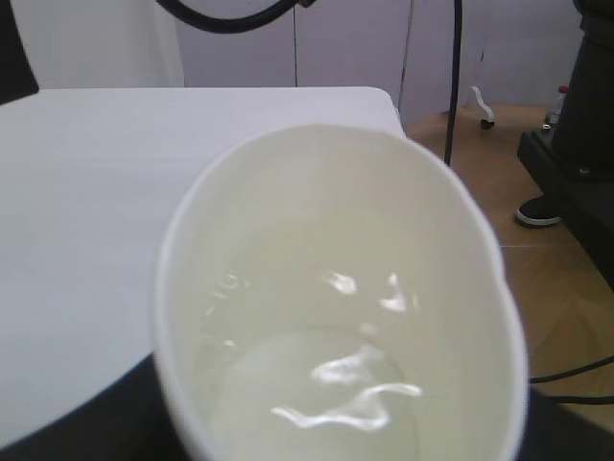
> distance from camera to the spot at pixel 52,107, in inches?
Seen from the camera, the spot at pixel 52,107 lies at a depth of 19.8 in.
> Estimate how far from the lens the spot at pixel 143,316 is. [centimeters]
The spot at pixel 143,316 has a depth from the camera of 27.3 cm.
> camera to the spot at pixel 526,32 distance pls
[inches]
The distance from the camera to the spot at pixel 526,32 is 70.7 in.
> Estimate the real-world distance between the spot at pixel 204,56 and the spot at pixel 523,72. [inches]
Taking depth into account, the spot at pixel 204,56 and the spot at pixel 523,72 are 49.0 in apart.
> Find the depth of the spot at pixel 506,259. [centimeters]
In camera coordinates, the spot at pixel 506,259 has a depth of 128.9 cm.
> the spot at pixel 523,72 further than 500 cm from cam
no
